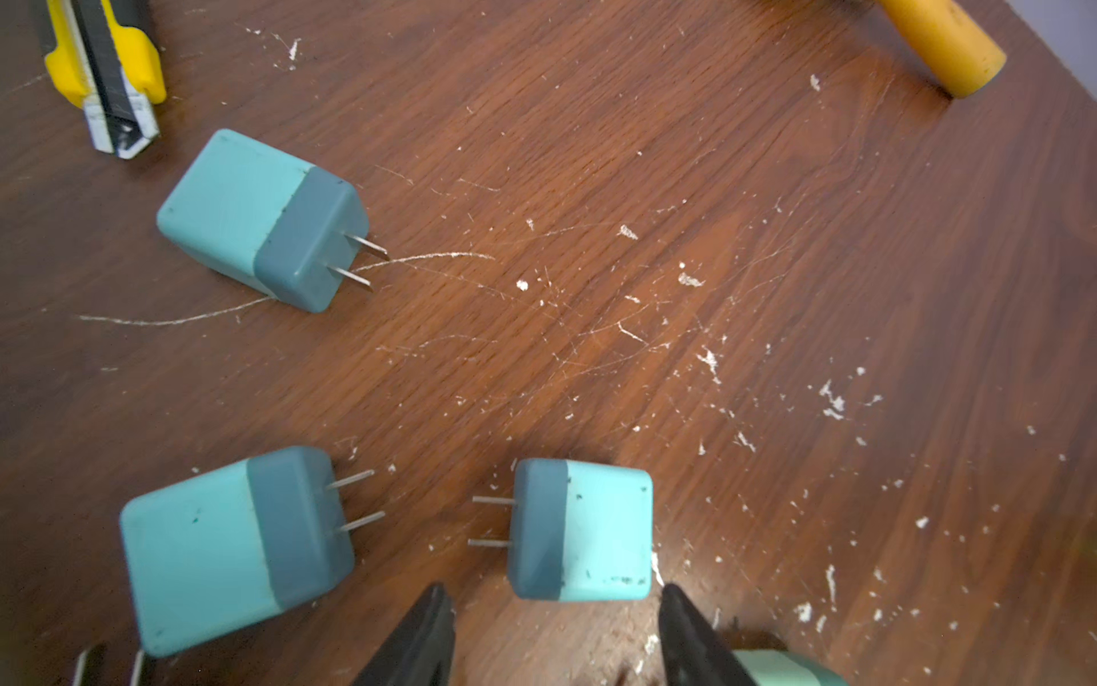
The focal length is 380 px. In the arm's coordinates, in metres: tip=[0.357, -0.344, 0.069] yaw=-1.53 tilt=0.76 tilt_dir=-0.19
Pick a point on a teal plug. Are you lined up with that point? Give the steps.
Teal plug: at (578, 528)
Spot straight below the gripper: (533, 571)
Gap right in the image ≈ 0.014 m
Gap up in the image ≈ 0.010 m
Image right, in the arm's axes = (cos(yaw), sin(yaw)) = (cos(-1.53), sin(-1.53)) = (0.041, -0.999)
Image up, in the arm's axes = (-sin(yaw), cos(yaw)) = (0.999, 0.041)
Move = gap right × image right + gap up × image up = 0.014 × (0.041, -0.999) + 0.010 × (0.999, 0.041) = (0.011, -0.014) m
New position = tip + move = (0.357, -0.344) + (0.011, -0.014) = (0.368, -0.358) m
Distance to move = √(0.011² + (-0.014)²) = 0.018 m
Lined up (within 0.02 m)? 0.018 < 0.02, so yes
